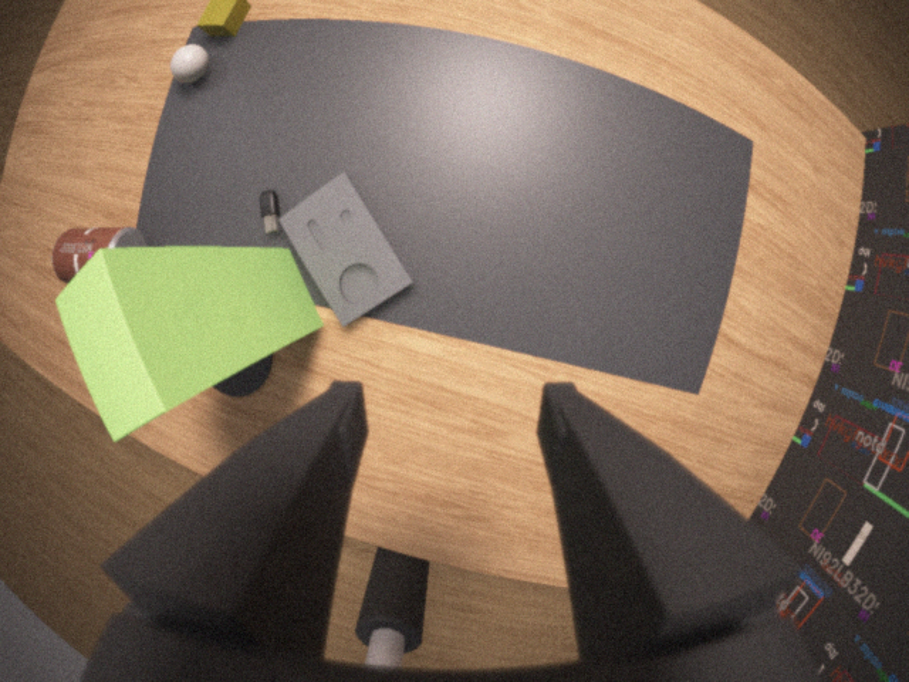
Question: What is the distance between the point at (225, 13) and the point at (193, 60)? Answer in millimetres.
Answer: 61 mm

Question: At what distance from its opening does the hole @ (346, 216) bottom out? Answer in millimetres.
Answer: 3 mm

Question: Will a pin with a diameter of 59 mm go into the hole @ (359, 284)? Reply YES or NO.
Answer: NO

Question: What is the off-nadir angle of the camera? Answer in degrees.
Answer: 12 deg

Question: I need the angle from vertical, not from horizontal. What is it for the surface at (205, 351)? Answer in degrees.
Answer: 0 deg

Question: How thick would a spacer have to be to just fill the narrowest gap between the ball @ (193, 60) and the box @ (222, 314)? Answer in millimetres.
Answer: 222 mm

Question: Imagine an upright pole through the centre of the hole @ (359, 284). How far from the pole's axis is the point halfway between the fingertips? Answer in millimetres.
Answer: 86 mm

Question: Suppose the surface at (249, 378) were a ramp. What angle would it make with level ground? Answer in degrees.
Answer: 0 deg

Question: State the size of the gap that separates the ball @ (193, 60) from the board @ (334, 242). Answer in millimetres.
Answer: 200 mm

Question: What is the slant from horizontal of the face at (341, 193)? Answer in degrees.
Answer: 0 deg

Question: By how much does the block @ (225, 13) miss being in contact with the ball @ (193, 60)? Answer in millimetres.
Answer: 23 mm

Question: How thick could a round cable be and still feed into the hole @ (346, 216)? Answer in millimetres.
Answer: 12 mm

